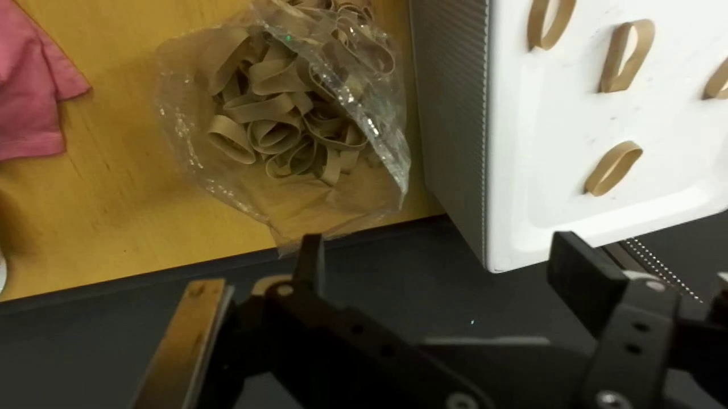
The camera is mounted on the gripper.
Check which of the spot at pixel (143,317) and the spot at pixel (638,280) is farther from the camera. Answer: The spot at pixel (143,317)
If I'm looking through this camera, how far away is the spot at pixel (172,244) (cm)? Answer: 52.0 centimetres
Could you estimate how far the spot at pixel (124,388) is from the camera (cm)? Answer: 50.1 centimetres
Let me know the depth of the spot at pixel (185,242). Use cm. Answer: 52.1 centimetres
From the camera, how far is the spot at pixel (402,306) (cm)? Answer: 55.1 centimetres
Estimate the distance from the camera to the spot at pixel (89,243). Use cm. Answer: 49.7 centimetres
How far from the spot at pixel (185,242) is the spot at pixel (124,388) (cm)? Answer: 18.7 centimetres
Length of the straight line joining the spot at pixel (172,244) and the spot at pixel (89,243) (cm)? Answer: 9.1 centimetres
